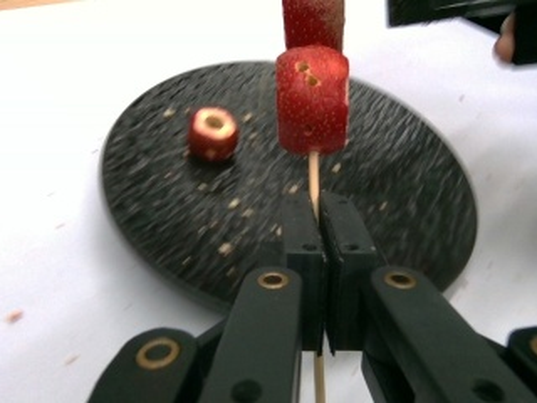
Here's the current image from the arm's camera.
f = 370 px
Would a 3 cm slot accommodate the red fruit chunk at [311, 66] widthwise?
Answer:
yep
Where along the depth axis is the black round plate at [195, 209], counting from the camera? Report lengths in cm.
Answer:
~18.5 cm
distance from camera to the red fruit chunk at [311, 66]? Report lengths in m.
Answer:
~0.082 m
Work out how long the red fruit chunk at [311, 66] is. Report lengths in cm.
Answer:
~2.4 cm
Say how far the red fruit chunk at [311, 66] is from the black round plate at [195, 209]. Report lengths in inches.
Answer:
~4.7 in
